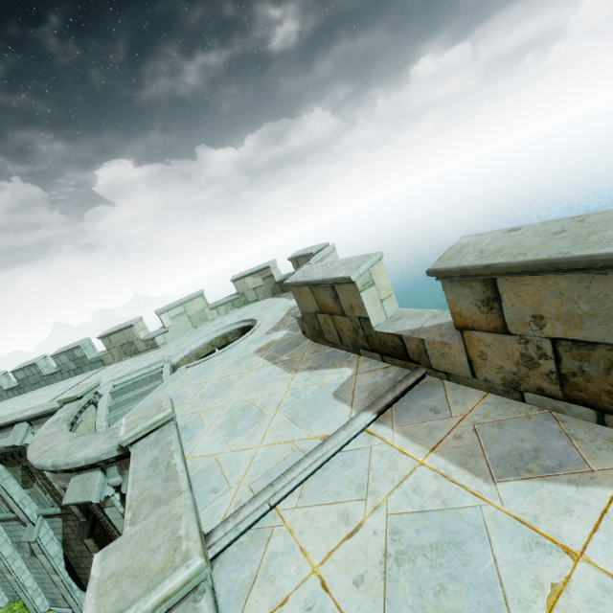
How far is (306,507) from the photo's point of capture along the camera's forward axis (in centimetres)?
283

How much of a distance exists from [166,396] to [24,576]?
60.4 feet

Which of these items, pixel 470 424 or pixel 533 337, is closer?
pixel 533 337

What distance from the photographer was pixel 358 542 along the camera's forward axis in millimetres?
2350

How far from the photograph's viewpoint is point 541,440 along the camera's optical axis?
2.53m

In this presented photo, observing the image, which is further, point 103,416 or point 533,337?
point 103,416

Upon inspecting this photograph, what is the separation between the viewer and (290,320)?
9117 mm

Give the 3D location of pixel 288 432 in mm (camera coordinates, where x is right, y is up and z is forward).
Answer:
(-232, -1647, 4008)

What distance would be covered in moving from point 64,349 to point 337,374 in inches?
630

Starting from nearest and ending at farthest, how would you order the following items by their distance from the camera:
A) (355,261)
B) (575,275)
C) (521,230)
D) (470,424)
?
1. (575,275)
2. (521,230)
3. (470,424)
4. (355,261)

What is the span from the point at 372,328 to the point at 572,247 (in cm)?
266

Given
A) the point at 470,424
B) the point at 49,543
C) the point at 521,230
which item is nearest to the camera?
the point at 521,230

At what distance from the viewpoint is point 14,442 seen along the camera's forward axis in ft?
35.3

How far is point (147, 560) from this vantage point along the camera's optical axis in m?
2.48

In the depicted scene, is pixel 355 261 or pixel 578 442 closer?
pixel 578 442

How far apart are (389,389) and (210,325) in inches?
447

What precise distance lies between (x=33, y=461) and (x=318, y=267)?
717 centimetres

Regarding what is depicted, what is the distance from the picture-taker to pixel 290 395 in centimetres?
491

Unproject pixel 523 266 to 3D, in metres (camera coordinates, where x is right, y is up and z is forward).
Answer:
(1.63, 0.30, 2.31)

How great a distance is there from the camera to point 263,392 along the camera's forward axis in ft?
17.7

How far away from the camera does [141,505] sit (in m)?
3.56

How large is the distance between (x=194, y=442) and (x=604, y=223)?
17.5 ft

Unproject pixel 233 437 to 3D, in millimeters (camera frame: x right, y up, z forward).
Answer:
(-1060, -1891, 4434)
